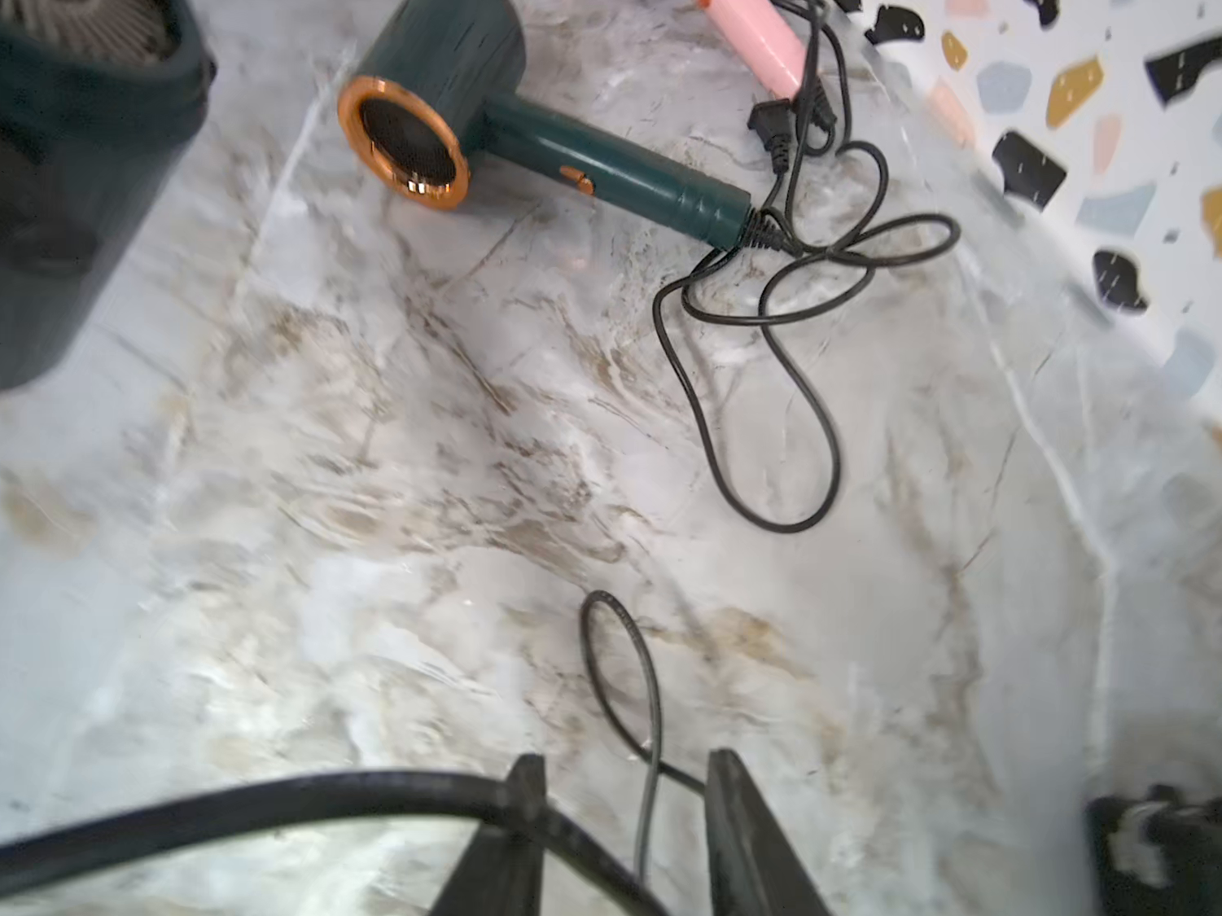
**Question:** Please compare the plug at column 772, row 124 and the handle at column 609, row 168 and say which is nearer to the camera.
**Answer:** handle

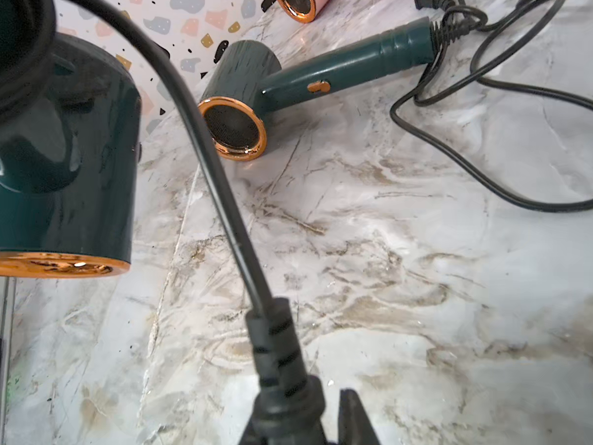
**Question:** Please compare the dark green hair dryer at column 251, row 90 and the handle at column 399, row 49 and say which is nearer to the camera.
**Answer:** handle

